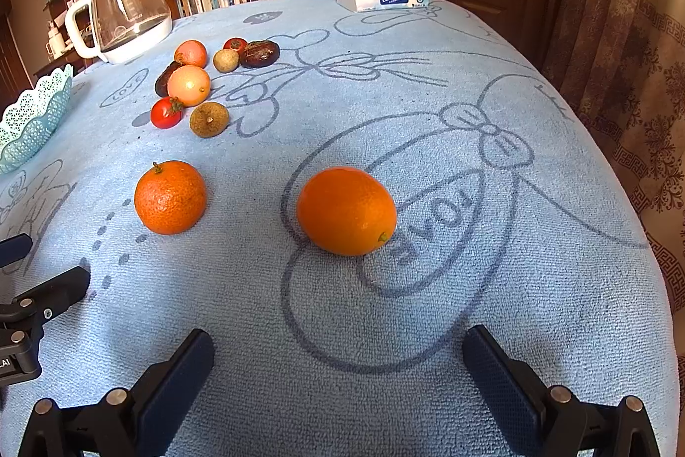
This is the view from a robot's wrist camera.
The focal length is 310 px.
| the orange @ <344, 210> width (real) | 4 cm |
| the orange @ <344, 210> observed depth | 11 cm |
